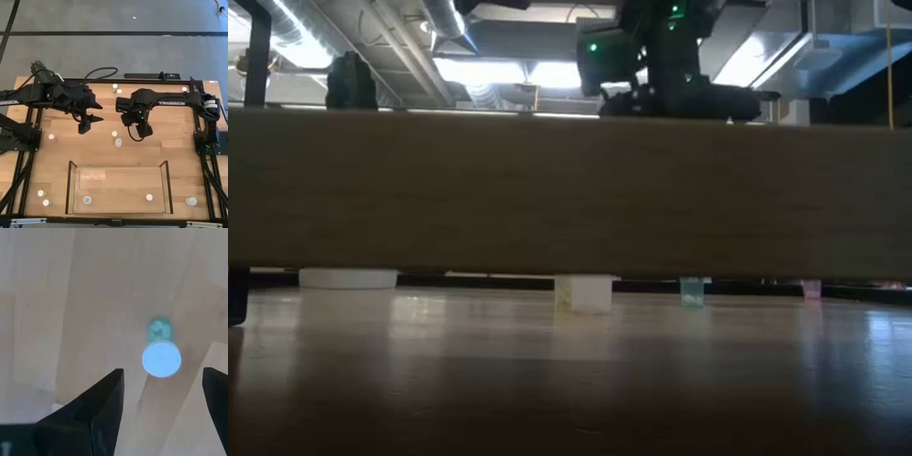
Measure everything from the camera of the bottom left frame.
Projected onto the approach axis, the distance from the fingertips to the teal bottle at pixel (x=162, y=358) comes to three centimetres.
